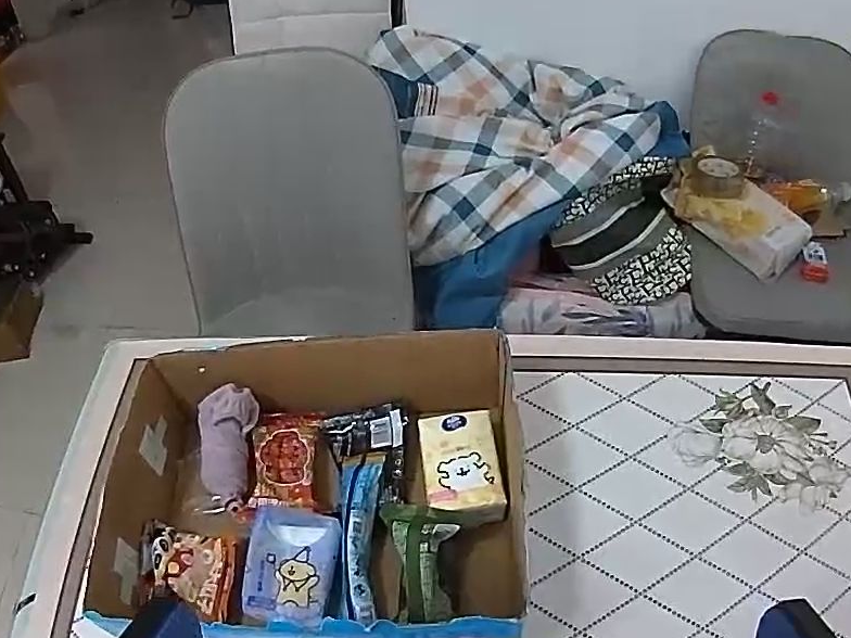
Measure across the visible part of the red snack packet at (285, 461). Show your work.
True size ≈ 5.9 cm
Edges: (250, 461), (316, 462)
Size in pixels = √((316 - 250)² + (462 - 461)²) = 66 px
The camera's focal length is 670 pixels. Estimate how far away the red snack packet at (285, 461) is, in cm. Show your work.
Depth = focal length · true size / size in pixels = 670 · 5.9 / 66 = 59.9 cm
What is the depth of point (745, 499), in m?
0.57
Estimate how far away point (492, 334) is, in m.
0.55
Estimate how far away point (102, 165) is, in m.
2.16
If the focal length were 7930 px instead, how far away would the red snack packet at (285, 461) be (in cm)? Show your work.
Depth = focal length · true size / size in pixels = 7930 · 5.9 / 66 = 708.9 cm
